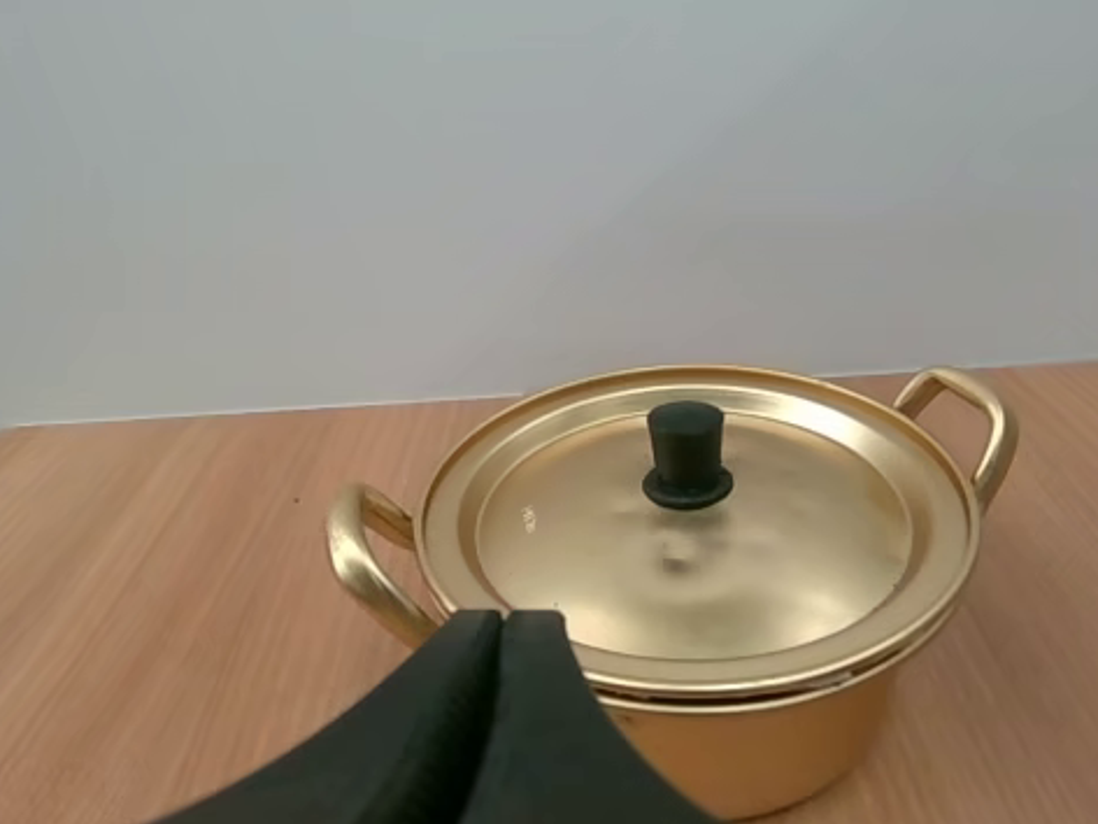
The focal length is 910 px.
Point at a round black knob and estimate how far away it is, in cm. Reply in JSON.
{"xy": [689, 480], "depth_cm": 27.0}
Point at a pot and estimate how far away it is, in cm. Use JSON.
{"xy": [752, 541], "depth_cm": 25.5}
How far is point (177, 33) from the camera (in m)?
0.406
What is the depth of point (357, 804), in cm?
6.7
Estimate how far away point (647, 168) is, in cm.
44.6
